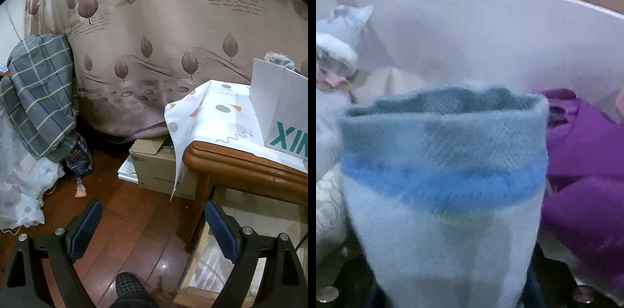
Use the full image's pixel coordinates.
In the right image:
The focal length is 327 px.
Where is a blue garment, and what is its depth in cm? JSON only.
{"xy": [444, 203], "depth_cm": 6.8}
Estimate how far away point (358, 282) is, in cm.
8.4
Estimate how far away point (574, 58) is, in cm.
19.1
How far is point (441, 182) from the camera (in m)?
0.066
